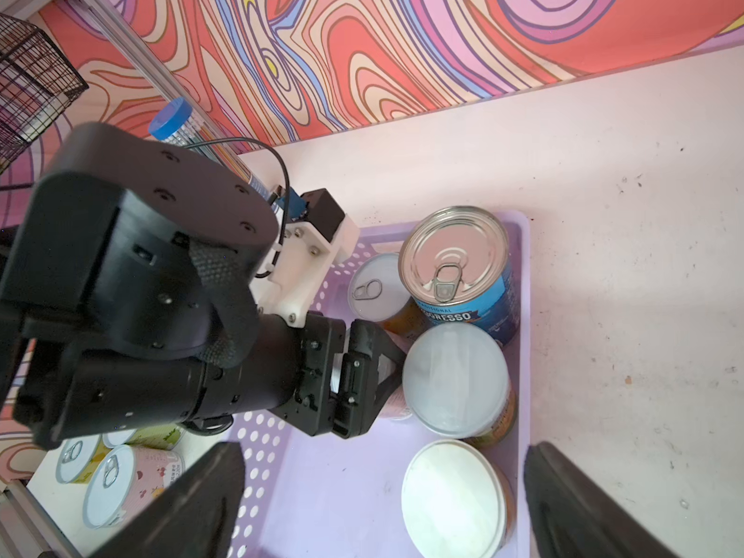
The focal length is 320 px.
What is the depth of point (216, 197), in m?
0.13
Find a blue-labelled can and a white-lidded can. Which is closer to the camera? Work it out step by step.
Blue-labelled can: pixel (452, 259), depth ≈ 24.9 cm
White-lidded can: pixel (136, 471), depth ≈ 34.7 cm
Depths: 24.9 < 34.7
Closer to the camera: blue-labelled can
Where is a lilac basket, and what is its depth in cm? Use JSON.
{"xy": [321, 502], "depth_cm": 30.7}
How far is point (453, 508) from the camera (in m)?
0.20
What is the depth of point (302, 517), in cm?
30.8
